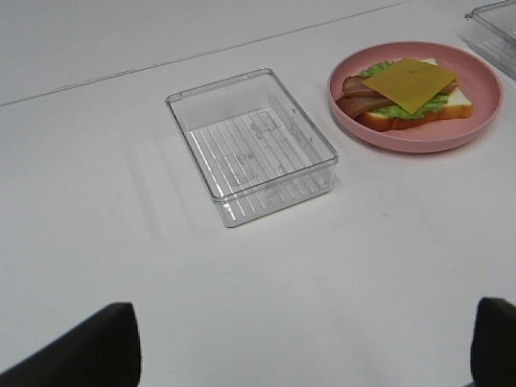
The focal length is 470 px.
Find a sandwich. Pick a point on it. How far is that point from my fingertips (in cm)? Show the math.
Where the fingertips would meet: at (304, 332), depth: about 12.1 cm
Sandwich: at (406, 93), depth: about 55.8 cm
Ahead = object depth - fingertip depth = 55.8 - 12.1 = 43.7 cm
Right of the fingertips: about 11.9 cm
Down from the fingertips: about -16.7 cm
Straight-line distance = sqrt(ahead^2 + right^2 + down^2) = sqrt(43.7^2 + 11.9^2 + (-16.7)^2) = 48.3 cm
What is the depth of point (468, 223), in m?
0.469
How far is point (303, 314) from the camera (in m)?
0.409
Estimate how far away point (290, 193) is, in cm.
48.2
